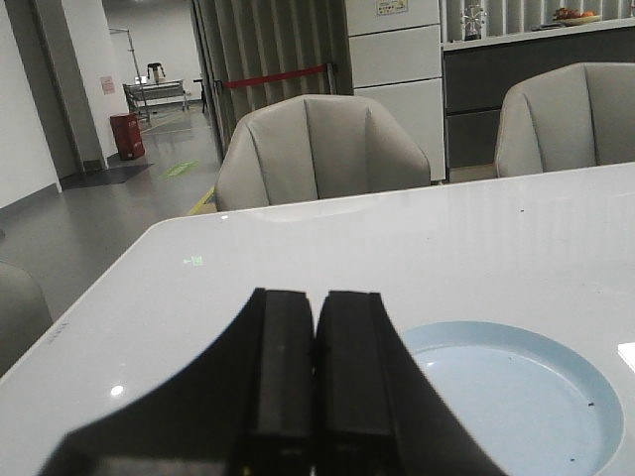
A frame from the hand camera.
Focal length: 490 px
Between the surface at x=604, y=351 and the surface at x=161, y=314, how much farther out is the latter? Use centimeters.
16.5 cm
